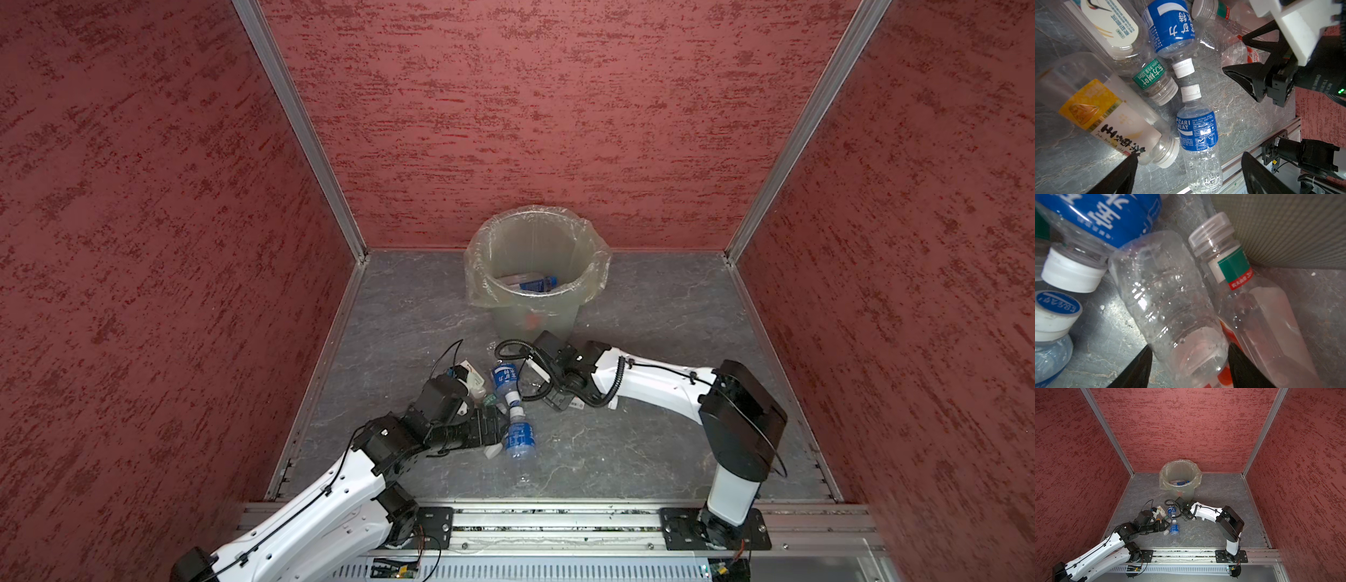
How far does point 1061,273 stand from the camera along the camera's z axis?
72 mm

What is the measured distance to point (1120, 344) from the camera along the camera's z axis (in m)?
0.129

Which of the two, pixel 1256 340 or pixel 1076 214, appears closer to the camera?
pixel 1076 214

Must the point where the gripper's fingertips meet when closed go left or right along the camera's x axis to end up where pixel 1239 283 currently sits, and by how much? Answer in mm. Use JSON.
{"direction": "right", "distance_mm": 44}

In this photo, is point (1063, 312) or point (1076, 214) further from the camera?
point (1063, 312)

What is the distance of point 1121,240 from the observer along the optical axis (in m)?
0.071

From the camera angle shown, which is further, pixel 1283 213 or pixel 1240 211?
pixel 1240 211

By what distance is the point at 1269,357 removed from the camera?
3.99 inches

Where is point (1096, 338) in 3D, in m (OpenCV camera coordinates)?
(-0.104, 0.054, 0.123)

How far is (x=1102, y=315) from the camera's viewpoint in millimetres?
121

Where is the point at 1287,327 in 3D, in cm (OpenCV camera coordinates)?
(9.2, 3.4, 10.2)

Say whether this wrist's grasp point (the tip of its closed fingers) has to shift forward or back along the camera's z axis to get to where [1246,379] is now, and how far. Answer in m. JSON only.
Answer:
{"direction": "back", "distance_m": 0.030}

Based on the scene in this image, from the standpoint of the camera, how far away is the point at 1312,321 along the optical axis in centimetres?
18.9

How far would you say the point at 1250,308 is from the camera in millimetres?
97

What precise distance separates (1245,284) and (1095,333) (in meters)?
0.163

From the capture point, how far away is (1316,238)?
0.218ft

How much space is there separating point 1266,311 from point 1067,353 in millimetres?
181

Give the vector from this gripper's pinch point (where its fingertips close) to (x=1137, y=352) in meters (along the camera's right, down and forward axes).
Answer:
(-0.062, 0.024, 0.040)

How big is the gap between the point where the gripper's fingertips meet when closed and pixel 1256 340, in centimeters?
6.2

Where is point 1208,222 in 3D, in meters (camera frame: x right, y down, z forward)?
(0.016, -0.049, 0.087)

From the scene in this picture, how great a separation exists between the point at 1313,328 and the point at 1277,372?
16.2cm

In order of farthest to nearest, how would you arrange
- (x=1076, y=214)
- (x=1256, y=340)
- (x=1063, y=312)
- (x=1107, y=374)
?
(x=1107, y=374) → (x=1256, y=340) → (x=1063, y=312) → (x=1076, y=214)

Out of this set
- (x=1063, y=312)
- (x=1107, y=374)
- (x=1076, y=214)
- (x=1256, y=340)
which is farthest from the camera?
(x=1107, y=374)

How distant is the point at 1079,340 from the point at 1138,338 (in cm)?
6.0

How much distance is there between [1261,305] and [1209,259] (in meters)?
0.061

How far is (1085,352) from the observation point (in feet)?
0.401

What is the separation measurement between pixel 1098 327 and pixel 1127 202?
0.404 feet
